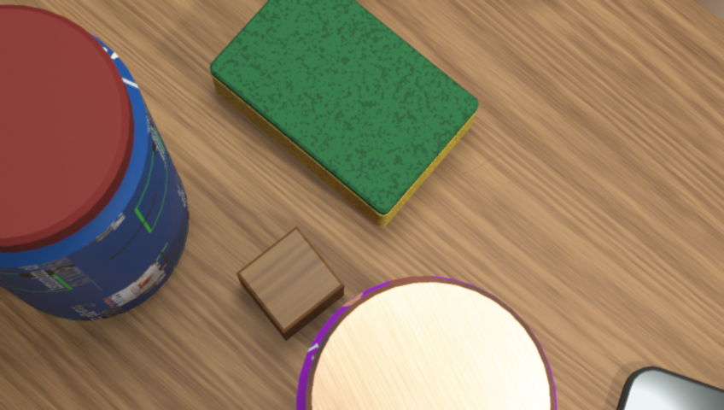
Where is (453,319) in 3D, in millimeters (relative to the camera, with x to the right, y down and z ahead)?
(29, 36, 446)

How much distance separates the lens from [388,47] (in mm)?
551

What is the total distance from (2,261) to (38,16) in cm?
7.4

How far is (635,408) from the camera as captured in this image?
547mm

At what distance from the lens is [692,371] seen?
0.559 metres

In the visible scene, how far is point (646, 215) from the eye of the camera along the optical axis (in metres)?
0.572

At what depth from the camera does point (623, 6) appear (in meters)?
0.590

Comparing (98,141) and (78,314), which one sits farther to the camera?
(78,314)

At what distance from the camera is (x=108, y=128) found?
41.6cm

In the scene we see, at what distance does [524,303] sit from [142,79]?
0.180 meters

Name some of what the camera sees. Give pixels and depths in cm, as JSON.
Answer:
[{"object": "sponge", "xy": [345, 99], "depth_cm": 54.6}]

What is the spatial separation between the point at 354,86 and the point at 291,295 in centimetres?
8.5

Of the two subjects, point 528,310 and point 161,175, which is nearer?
point 161,175

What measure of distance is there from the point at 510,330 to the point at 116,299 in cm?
15.7

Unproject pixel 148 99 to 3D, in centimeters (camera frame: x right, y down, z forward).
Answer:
(-8.7, -4.3, 57.7)

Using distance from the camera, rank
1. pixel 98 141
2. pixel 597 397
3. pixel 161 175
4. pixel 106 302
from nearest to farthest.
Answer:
pixel 98 141, pixel 161 175, pixel 106 302, pixel 597 397

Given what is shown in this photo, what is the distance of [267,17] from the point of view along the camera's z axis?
552 mm

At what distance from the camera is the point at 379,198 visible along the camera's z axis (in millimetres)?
538
